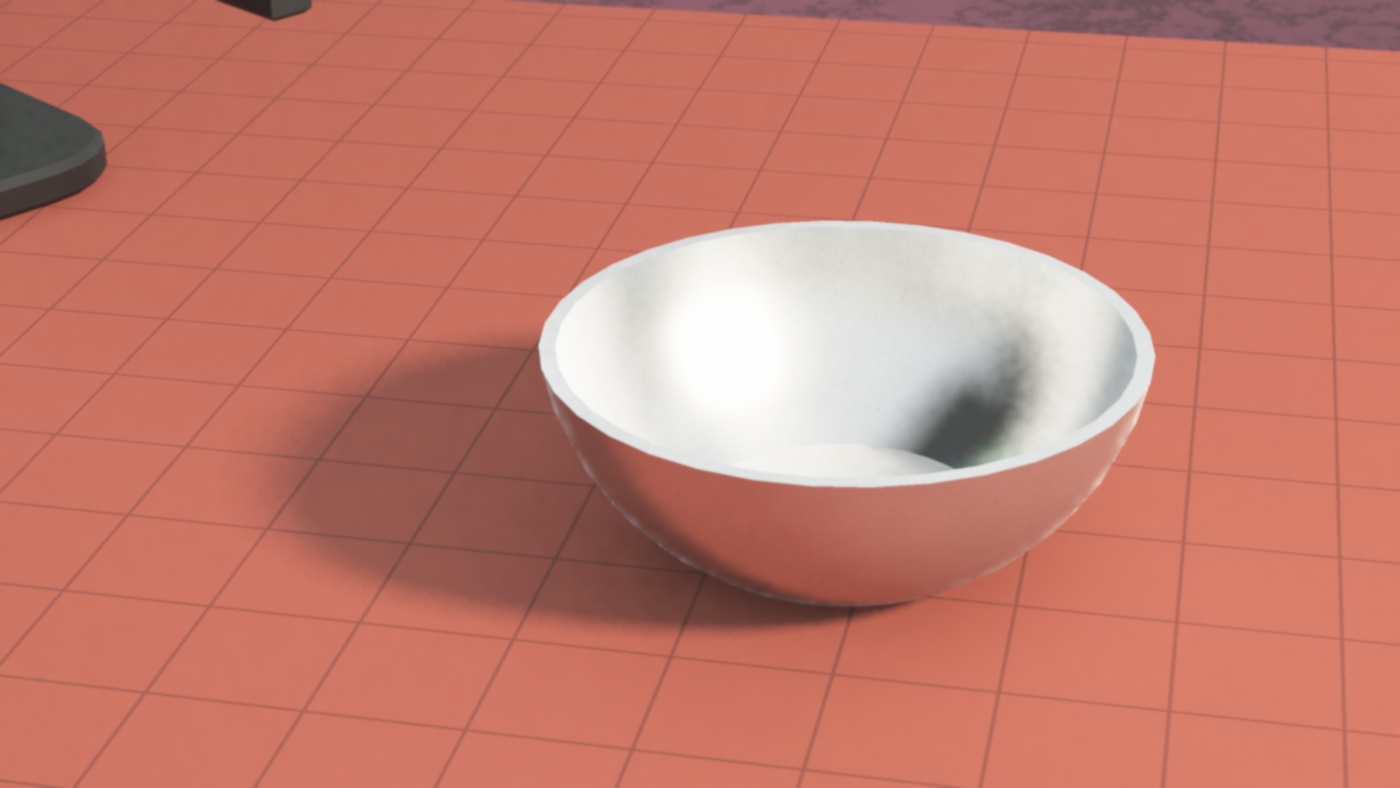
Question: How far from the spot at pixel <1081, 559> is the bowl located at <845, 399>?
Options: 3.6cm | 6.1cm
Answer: 6.1cm

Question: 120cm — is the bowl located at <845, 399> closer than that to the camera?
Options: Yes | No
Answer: Yes

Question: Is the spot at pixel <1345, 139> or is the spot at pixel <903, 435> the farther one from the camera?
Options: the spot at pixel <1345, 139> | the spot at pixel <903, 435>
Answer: the spot at pixel <1345, 139>

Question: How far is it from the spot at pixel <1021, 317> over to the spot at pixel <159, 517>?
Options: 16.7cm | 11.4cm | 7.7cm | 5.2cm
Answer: 16.7cm

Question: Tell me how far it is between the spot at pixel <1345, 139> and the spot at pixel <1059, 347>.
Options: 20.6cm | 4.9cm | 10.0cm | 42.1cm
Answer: 20.6cm

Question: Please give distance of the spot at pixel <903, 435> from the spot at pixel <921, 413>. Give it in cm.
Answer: 0.6cm

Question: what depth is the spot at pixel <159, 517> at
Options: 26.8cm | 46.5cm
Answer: 46.5cm

